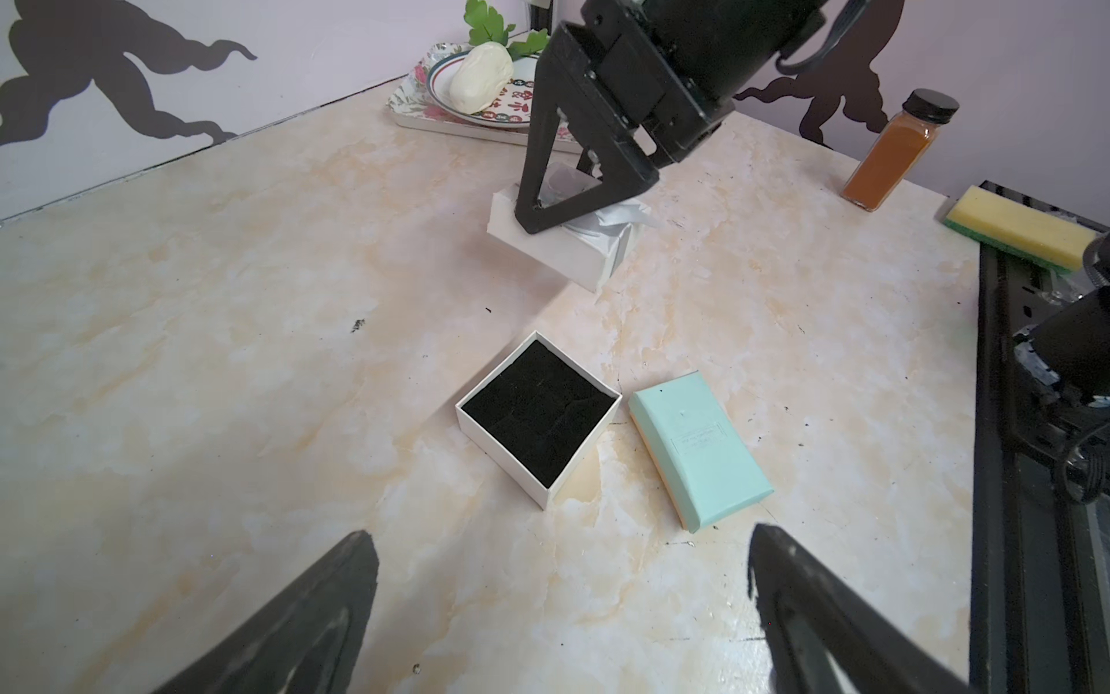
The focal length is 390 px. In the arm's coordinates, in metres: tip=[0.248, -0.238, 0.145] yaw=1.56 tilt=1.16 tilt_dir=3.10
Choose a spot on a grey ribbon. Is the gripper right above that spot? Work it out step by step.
Grey ribbon: at (620, 217)
Spot straight below the gripper: (542, 614)
Offset right in the image ≈ 0.034 m
Offset up in the image ≈ 0.154 m
Image right, in the arm's axes = (cos(yaw), sin(yaw)) = (cos(1.56), sin(1.56)) = (0.011, 1.000)
Image up, in the arm's axes = (-sin(yaw), cos(yaw)) = (-1.000, 0.011)
Move = offset right * image right + offset up * image up = 0.034 * (0.011, 1.000) + 0.154 * (-1.000, 0.011) = (-0.154, 0.036) m
Target = tip + move = (0.248, -0.238) + (-0.154, 0.036) = (0.094, -0.202) m
Length of the move = sqrt((-0.154)^2 + 0.036^2) = 0.158 m
Lined up (within 0.02 m)? 0.158 >= 0.02, so no
